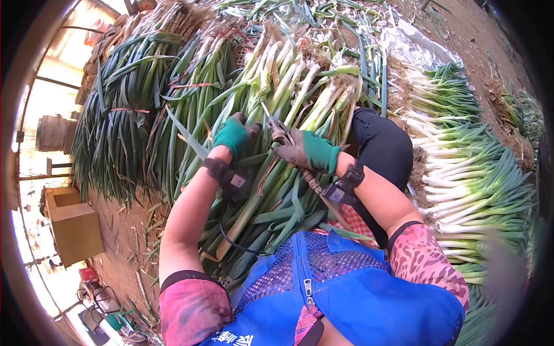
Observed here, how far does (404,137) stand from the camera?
1.159 feet

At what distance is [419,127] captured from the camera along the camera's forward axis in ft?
1.919

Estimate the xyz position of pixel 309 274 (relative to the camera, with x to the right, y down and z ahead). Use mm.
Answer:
(40, 134, 217)

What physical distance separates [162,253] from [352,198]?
0.374 meters

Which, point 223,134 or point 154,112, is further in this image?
point 154,112

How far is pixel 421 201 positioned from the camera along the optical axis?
0.497 metres

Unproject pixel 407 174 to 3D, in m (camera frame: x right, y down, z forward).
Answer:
(0.319, -0.009, 0.364)

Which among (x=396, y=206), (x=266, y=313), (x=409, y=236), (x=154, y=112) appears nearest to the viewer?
(x=266, y=313)

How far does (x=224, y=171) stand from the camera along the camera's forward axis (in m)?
0.326

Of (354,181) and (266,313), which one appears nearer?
(266,313)

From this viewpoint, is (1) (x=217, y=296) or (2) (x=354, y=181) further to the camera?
(2) (x=354, y=181)

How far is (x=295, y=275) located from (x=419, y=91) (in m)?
1.025

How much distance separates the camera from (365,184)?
30.6 cm

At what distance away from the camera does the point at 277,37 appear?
0.545 m

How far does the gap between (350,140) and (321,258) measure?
1.565ft

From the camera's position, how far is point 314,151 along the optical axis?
0.333 metres

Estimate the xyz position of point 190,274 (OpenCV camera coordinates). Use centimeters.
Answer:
(-12.9, 13.8, 20.2)

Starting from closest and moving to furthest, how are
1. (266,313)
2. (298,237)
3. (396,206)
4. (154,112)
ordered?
(266,313), (396,206), (298,237), (154,112)

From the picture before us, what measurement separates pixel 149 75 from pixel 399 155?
84.0 cm

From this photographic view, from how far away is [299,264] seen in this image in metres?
0.238

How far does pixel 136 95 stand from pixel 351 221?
80.7cm

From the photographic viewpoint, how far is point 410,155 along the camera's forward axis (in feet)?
1.174

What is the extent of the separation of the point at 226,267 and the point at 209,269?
0.044m
